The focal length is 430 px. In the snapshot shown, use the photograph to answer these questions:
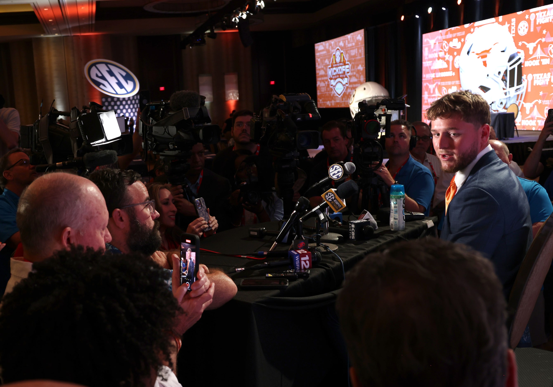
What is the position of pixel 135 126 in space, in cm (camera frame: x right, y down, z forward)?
(-272, -129, 827)

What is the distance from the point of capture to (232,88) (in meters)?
11.6

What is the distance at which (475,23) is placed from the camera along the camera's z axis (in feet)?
19.3

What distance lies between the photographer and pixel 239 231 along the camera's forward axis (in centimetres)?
256

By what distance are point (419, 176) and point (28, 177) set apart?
8.38 feet

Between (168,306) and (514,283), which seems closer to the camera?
(168,306)

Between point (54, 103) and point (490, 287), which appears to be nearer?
point (490, 287)

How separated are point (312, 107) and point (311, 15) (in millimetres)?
8419

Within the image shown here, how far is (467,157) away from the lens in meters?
1.87

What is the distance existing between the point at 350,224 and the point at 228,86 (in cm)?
985

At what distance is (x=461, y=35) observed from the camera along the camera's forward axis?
20.2 feet

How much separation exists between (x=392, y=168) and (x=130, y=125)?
2.25 meters

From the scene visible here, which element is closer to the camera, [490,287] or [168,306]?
[490,287]

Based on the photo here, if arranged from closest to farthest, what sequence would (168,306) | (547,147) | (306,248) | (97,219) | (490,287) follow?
(490,287) → (168,306) → (97,219) → (306,248) → (547,147)

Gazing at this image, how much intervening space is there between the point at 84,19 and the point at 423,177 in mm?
6652

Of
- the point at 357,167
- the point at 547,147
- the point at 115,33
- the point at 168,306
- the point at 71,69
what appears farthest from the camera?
the point at 115,33

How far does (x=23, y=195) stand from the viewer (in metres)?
1.33

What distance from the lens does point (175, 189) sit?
2.65 metres

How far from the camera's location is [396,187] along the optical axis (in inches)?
97.1

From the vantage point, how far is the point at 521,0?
5270 millimetres

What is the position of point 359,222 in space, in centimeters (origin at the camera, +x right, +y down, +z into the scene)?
(46, 16, 237)

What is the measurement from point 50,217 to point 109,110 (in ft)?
4.00

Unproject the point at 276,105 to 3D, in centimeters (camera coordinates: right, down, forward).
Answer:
(0, -58, 284)
